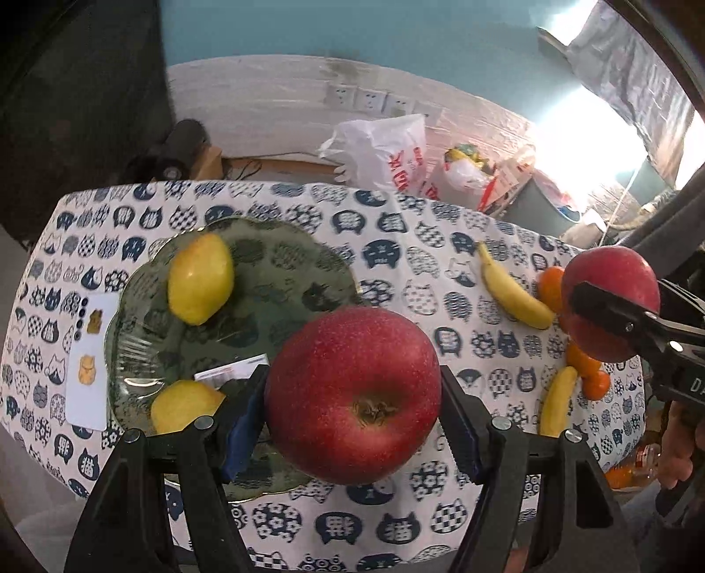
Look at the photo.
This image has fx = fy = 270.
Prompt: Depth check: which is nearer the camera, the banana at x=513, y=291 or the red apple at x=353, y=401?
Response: the red apple

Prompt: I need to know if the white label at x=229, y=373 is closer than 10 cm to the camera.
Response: nope

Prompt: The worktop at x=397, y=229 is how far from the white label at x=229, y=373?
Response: 22.9 cm

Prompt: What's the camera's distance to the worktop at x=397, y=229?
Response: 29.3 cm

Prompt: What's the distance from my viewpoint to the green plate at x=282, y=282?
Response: 27.3 cm

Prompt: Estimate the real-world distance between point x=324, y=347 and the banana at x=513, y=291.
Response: 29.0 cm

